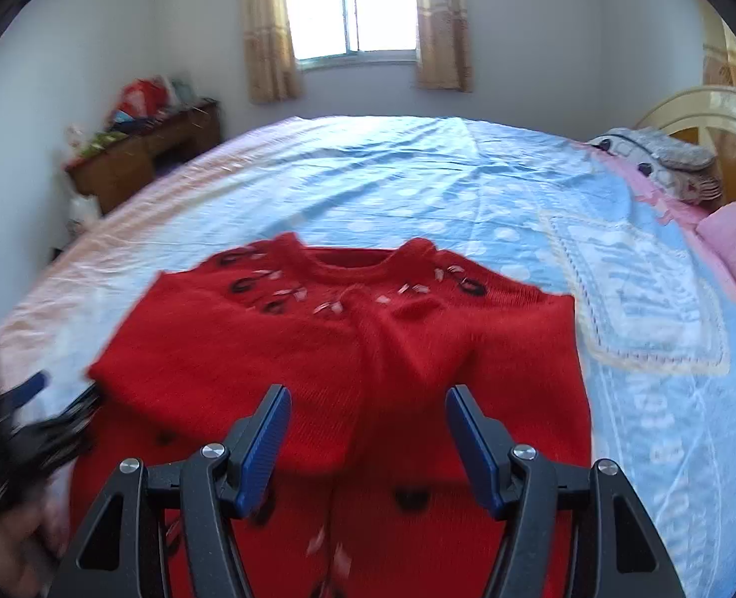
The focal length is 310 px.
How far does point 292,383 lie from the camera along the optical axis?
0.183 m

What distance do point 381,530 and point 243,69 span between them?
8.440ft

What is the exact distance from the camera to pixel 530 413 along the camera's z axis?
0.144m

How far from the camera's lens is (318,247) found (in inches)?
12.23

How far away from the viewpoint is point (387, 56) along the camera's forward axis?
1552 mm

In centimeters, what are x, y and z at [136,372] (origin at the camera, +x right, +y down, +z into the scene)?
(-17.7, 5.4, 18.0)

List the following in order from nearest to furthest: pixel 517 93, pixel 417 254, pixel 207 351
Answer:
pixel 207 351, pixel 417 254, pixel 517 93

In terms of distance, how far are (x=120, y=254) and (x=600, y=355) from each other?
0.638 m

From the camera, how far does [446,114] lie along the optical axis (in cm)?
169.9

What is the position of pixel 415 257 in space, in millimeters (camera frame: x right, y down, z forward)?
(44, -39, 281)

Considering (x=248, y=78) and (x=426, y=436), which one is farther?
(x=248, y=78)

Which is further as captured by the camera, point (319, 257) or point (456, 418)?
point (319, 257)

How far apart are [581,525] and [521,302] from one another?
21.0cm

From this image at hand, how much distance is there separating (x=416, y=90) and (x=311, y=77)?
726mm

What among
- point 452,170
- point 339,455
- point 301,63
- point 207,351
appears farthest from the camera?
point 301,63

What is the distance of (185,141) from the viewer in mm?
1719

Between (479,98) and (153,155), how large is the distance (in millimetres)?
2102

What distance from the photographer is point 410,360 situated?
17.4 centimetres

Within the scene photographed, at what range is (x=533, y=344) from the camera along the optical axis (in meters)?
0.179

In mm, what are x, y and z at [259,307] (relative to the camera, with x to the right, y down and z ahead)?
(-93, 7, 252)

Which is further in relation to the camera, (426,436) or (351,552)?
(426,436)

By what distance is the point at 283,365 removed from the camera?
196 mm

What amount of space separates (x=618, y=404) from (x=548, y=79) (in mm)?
2123
